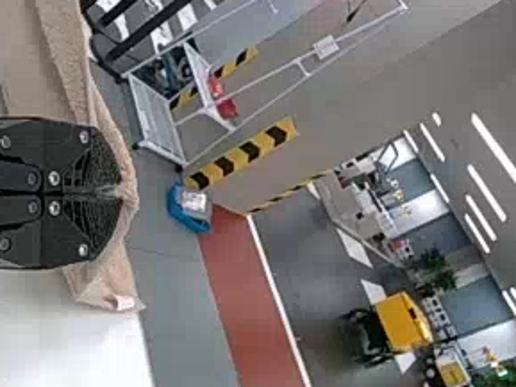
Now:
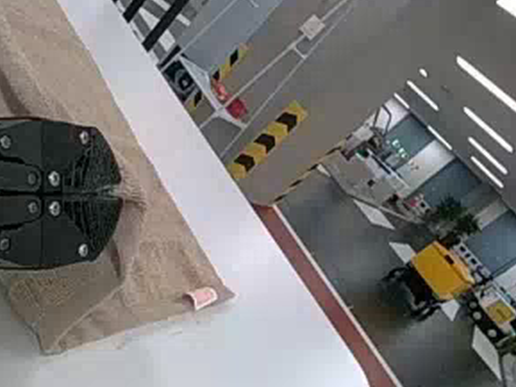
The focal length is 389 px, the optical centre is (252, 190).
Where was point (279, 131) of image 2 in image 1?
[266, 143]
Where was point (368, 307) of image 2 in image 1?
[317, 342]
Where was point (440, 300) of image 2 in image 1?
[394, 351]
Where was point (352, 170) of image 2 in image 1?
[343, 199]
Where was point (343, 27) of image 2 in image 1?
[356, 55]
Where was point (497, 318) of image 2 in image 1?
[449, 380]
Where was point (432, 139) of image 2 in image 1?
[432, 188]
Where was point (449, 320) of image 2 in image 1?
[399, 372]
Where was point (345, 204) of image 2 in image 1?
[327, 231]
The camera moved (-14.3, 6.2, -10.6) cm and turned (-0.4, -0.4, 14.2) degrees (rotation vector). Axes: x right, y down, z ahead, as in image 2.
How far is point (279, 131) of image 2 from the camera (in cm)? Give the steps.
Same point in image 1: (266, 143)
Lens distortion: small
With the camera's turn undone = (266, 143) rotated by (0.4, 0.4, -14.2) degrees = (256, 138)
Parallax in x = 256 - 279 = -23 px
Pixels from centre = 256 - 252 = 4 px
Depth = (focal length · move right - pixels from centre · move ahead) / parallax = (389 · (-14.3) - 4 · (-10.6)) / (-23) = (-5562.7 - (-42.4)) / (-23) = -5520.3 / (-23) = 240.0 cm
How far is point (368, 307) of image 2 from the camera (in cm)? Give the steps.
Same point in image 1: (317, 342)
Lens distortion: small
With the camera's turn undone = (317, 342) rotated by (0.4, 0.4, -14.2) degrees = (355, 318)
Parallax in x = 355 - 368 = -13 px
Pixels from centre = 355 - 252 = 103 px
Depth = (focal length · move right - pixels from centre · move ahead) / parallax = (389 · (-14.3) - 103 · (-10.6)) / (-13) = (-5562.7 - (-1091.8)) / (-13) = -4470.9 / (-13) = 343.9 cm
